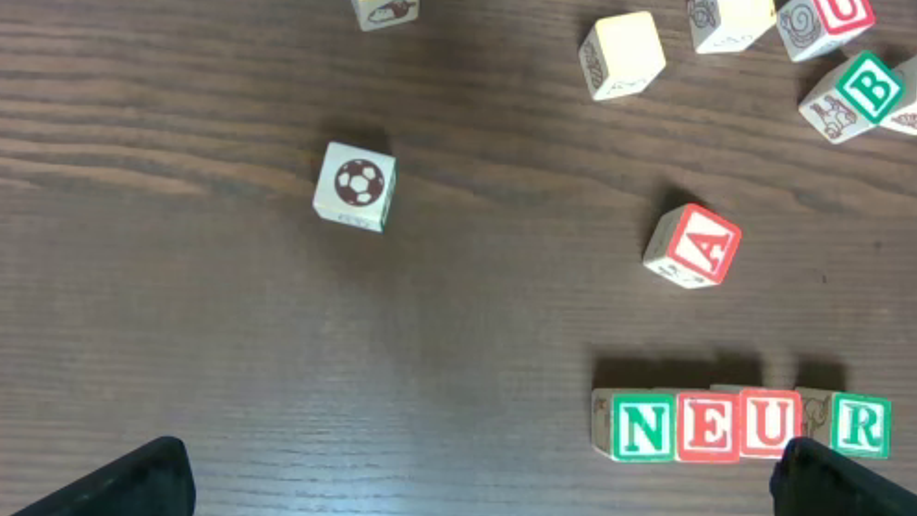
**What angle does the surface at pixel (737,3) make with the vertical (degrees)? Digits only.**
85

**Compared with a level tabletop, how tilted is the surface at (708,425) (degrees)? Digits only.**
1

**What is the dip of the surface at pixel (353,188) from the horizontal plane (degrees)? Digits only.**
1

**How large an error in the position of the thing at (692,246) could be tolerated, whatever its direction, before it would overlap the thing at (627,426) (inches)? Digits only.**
2

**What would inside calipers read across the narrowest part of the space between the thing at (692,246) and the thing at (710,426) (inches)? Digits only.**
2

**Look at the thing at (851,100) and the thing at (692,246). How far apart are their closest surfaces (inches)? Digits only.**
4

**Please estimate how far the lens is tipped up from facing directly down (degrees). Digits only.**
9

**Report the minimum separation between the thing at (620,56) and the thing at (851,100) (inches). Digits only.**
3

